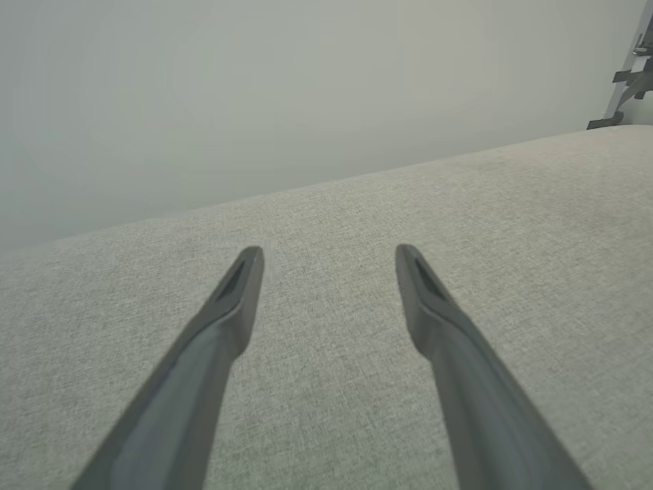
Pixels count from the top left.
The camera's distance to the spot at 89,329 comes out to 6.7 inches.
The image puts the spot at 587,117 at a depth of 23.4 inches.
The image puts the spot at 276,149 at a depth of 17.4 inches.
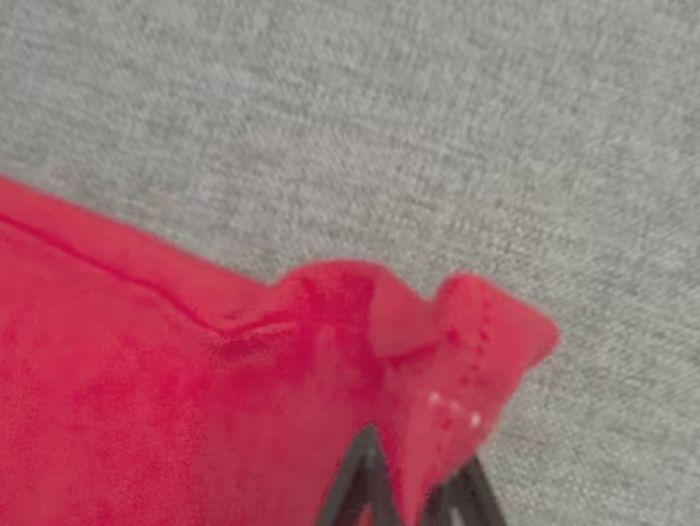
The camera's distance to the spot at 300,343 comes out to 4.4 inches.
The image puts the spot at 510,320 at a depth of 4.3 inches.
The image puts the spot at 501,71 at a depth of 4.8 inches.
